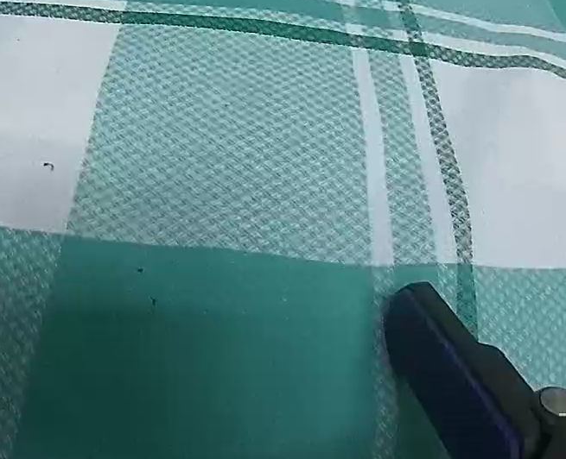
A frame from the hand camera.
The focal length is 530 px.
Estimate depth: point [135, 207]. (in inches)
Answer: roughly 4.8 in
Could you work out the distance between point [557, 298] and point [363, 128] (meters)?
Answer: roughly 0.074 m
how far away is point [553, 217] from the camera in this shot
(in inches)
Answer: roughly 5.7 in
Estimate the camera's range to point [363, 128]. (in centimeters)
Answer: roughly 14.7 cm
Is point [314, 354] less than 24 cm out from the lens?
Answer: yes
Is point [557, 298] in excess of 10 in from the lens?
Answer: no
